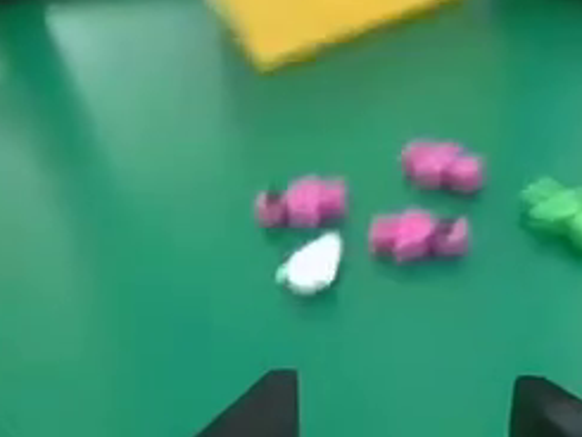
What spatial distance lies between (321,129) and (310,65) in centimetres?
5.9

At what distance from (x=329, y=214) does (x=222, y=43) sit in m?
0.169

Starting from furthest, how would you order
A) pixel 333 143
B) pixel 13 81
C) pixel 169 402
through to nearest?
pixel 13 81 > pixel 333 143 > pixel 169 402

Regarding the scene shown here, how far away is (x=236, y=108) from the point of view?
38.4 centimetres

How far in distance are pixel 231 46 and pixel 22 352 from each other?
215 millimetres

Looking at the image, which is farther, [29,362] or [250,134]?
[250,134]

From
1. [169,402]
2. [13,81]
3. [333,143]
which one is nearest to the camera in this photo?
[169,402]

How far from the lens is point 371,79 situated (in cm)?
38.0

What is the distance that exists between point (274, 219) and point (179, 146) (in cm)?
8.3

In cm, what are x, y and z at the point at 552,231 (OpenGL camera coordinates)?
(9.4, -0.5, -27.2)

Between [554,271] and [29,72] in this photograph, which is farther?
[29,72]

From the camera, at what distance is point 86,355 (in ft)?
0.919

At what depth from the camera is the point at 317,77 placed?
39.2cm

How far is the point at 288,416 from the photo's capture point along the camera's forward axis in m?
0.087

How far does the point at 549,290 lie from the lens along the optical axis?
25.6 cm

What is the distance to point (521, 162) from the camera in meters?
0.309

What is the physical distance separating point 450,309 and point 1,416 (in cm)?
15.9

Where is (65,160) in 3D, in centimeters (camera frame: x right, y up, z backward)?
(-10.8, 2.7, -38.2)

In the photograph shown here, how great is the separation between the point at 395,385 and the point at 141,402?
0.086m

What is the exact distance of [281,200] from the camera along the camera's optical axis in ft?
1.020

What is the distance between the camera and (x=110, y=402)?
26.1 cm

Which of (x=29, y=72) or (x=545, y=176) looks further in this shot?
(x=29, y=72)

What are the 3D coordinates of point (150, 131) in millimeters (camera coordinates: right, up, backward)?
(-68, 42, -386)
